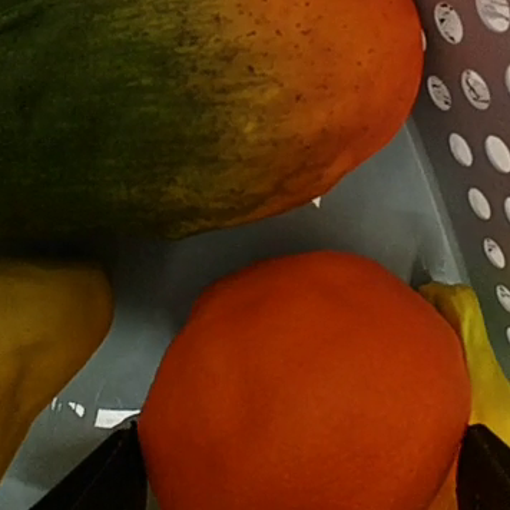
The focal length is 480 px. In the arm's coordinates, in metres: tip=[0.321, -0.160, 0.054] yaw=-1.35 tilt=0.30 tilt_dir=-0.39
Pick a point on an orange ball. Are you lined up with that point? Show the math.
Orange ball: at (307, 409)
Where the gripper would land: (299, 455)
Error right in the picture ≈ 0.000 m
Error up in the picture ≈ 0.021 m
Picture right, in the arm's axes = (cos(yaw), sin(yaw)) = (cos(-1.35), sin(-1.35)) = (0.219, -0.976)
Picture up, in the arm's axes = (-sin(yaw), cos(yaw)) = (0.976, 0.219)
Move = error right × picture right + error up × picture up = 0.000 × (0.219, -0.976) + 0.021 × (0.976, 0.219) = (0.020, 0.005) m
Goal = tip + move = (0.321, -0.160) + (0.020, 0.005) = (0.341, -0.155) m
Distance to move = √(0.020² + 0.005²) = 0.021 m
Lined up (within 0.02 m)? 0.021 ≥ 0.02, so no
